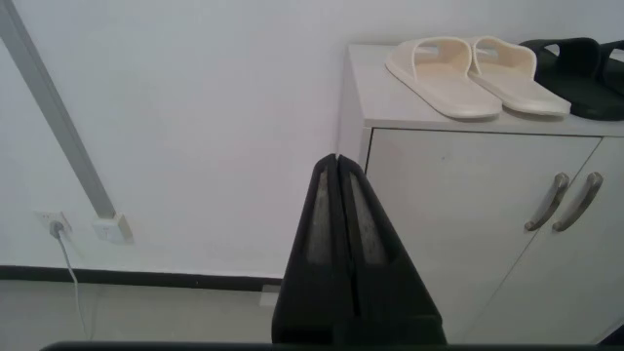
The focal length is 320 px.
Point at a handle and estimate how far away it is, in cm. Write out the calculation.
Location: (562, 224)
Endpoints: (559, 231), (600, 174)
Size in pixels = √((600 − 559)² + (231 − 174)²) = 70 px
Actual size ≈ 7.5 cm
Depth = focal length × actual size / size in pixels = 320 × 7.5 / 70 = 34.3 cm
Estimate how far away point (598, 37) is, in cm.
46.8
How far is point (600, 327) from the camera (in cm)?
49.4
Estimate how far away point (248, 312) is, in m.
0.770
